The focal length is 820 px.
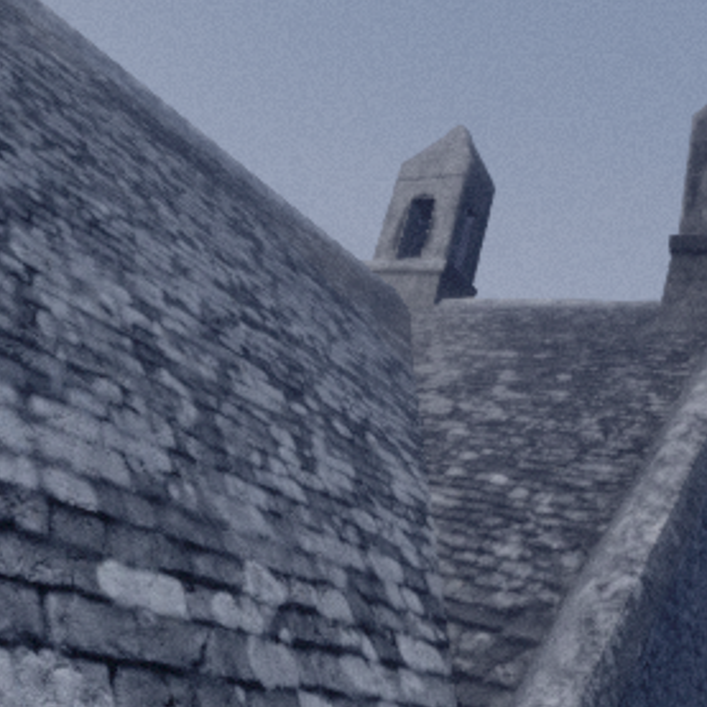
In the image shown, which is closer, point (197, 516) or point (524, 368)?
point (197, 516)

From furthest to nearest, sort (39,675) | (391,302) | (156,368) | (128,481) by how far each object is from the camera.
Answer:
(391,302) → (156,368) → (128,481) → (39,675)

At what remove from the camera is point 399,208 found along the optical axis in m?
16.0

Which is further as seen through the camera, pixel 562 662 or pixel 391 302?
pixel 391 302

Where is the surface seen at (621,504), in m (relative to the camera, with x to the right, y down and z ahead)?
(2.39, 1.27, 7.49)

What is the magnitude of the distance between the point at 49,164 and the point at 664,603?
227 inches

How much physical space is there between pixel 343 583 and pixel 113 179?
396 centimetres

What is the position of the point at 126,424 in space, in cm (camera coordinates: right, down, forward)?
(-126, 36, 483)

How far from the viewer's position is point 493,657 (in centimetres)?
623

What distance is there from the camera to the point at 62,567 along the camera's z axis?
374cm

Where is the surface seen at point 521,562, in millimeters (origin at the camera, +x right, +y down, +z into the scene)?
(1421, 1659, 7151)

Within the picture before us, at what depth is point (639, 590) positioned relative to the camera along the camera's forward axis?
20.5 ft

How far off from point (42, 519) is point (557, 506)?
517cm

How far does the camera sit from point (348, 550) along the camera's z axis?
612 cm

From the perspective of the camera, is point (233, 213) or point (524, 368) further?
point (524, 368)

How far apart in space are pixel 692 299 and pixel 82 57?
28.2 feet

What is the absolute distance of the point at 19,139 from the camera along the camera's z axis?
6173mm

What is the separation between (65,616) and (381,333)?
8.29 metres

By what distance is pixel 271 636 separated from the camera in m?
4.67

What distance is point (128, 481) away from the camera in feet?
14.8

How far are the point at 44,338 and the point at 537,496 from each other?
5.00 metres

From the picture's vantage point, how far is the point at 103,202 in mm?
6641

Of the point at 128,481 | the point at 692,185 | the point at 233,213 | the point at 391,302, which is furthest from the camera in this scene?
the point at 391,302
